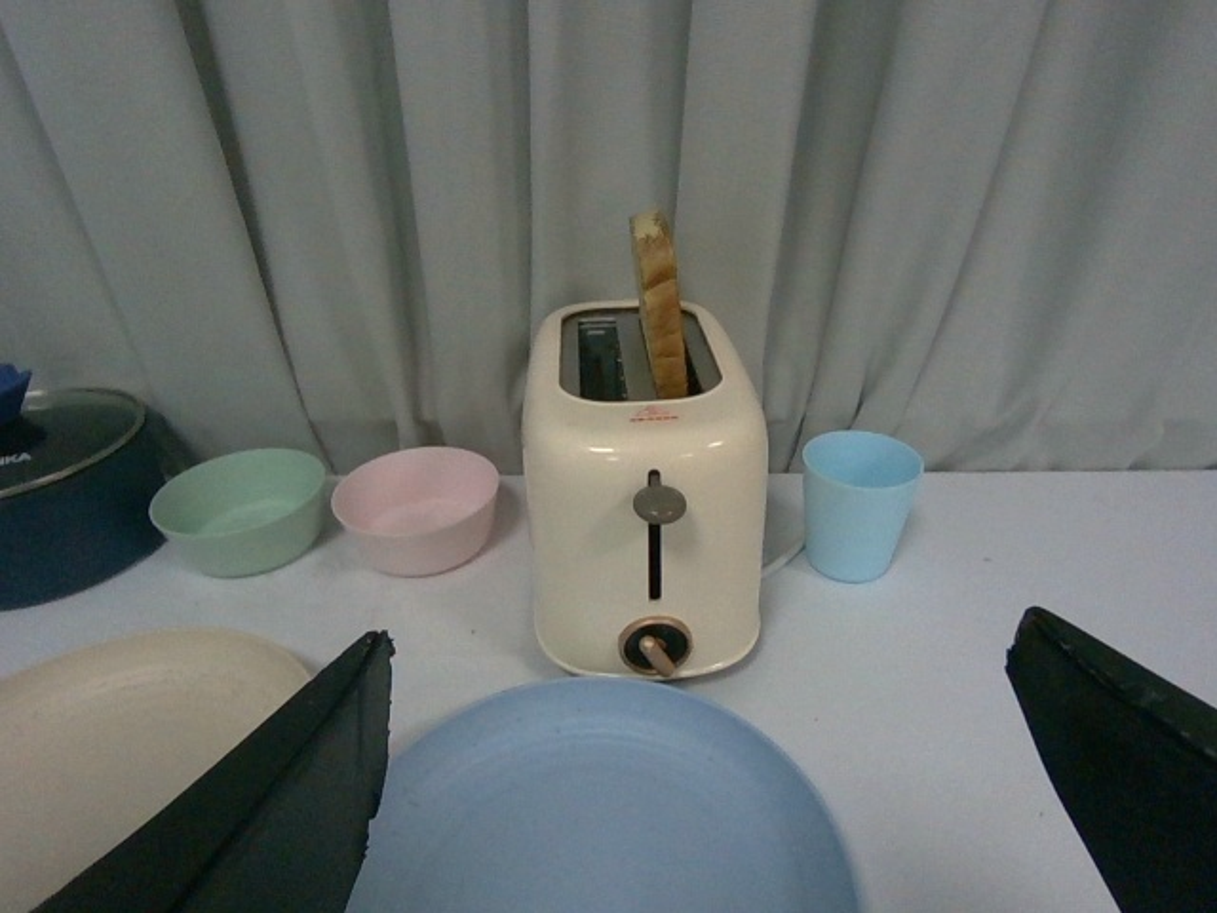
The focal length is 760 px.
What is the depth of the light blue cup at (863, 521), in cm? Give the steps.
Real size ≈ 10.0 cm
Edges: (863, 432), (863, 581)
Size in the image = 581 - 432 = 149 px
Distance = focal length · real size / size in the image = 760 · 10.0 / 149 = 51.0 cm
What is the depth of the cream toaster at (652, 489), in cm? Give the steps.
Real size ≈ 12.0 cm
Edges: (527, 489), (765, 489)
Size in the image = 765 - 527 = 238 px
Distance = focal length · real size / size in the image = 760 · 12.0 / 238 = 38.3 cm
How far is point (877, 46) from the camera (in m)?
0.447
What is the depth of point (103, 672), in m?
0.425
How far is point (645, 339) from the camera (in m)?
0.431
